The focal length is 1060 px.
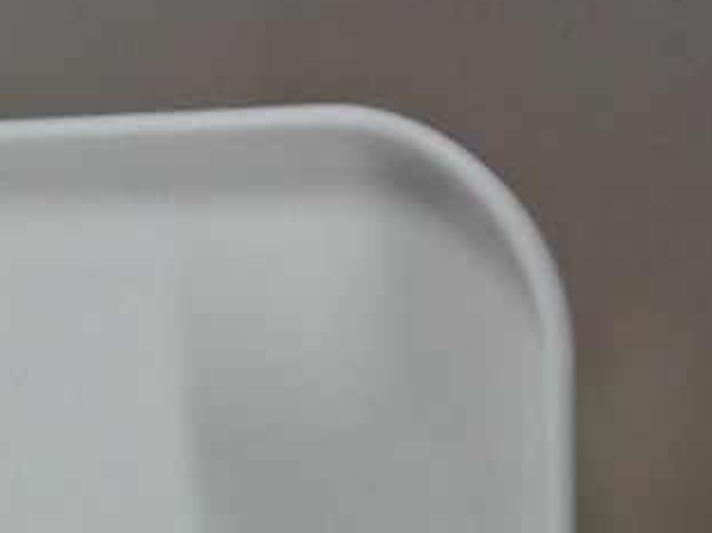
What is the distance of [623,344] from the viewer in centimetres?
27.7

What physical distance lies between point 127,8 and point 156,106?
3.4 centimetres

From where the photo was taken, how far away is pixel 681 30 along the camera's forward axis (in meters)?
0.27

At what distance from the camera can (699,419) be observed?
26.9 cm

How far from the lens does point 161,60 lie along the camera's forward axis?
343 mm

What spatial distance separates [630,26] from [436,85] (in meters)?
0.06

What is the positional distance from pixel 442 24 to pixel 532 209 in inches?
2.31

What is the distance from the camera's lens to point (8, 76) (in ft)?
1.23

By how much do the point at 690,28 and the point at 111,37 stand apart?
185 mm

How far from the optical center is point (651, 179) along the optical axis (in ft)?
0.89

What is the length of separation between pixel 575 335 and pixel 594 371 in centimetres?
1.1

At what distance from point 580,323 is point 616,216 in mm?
31

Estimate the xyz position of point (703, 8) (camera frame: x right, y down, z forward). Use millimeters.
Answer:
(89, -66, 265)

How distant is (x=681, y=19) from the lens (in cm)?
26.8

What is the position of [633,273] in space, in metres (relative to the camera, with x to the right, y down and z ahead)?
(0.073, 0.002, 0.275)

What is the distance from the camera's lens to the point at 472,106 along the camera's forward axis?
29.5cm

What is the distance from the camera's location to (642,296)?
0.28 m

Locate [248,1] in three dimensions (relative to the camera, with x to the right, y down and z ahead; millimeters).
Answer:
(-32, -80, 328)
